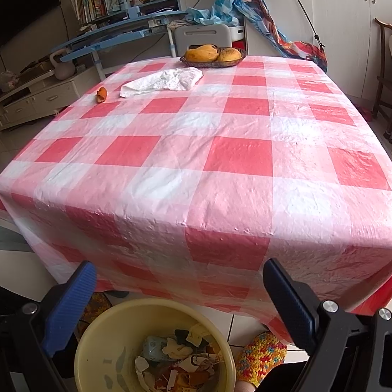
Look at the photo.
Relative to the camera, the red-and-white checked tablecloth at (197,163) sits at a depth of 17.9 centimeters.
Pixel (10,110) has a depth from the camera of 144.6 centimeters.
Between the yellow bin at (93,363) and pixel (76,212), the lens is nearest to pixel (76,212).
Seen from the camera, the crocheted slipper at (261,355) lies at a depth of 33.0 centimeters.
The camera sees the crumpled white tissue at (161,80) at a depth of 32.8 centimeters.
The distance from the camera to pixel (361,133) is 18.7 centimeters.
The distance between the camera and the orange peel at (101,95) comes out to 32.4 centimeters.
